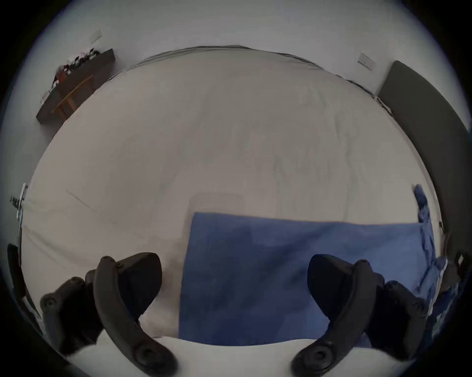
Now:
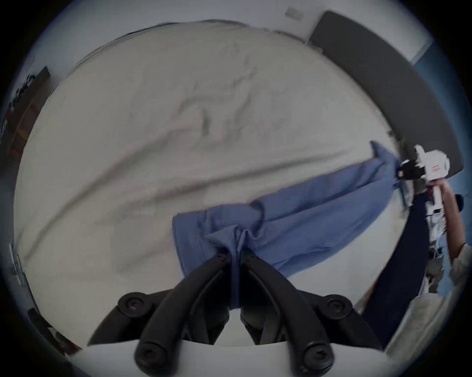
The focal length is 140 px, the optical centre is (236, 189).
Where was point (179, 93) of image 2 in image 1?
[240, 160]
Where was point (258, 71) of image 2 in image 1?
[342, 141]
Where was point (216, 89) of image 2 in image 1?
[296, 167]
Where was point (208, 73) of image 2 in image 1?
[284, 130]
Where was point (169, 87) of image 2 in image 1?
[228, 141]
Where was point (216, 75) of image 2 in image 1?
[295, 138]
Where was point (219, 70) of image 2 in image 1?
[299, 129]
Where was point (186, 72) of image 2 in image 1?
[255, 120]
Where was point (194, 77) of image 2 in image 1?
[265, 133]
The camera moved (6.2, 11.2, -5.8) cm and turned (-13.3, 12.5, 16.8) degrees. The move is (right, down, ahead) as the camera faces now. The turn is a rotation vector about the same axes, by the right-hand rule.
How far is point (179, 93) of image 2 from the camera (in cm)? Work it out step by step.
In image 1: (240, 160)
Lens distortion: too large to triangulate
Depth ≈ 20.8 cm
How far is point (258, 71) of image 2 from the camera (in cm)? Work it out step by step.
In image 1: (342, 141)
Lens distortion: too large to triangulate
Depth ≈ 27.7 cm
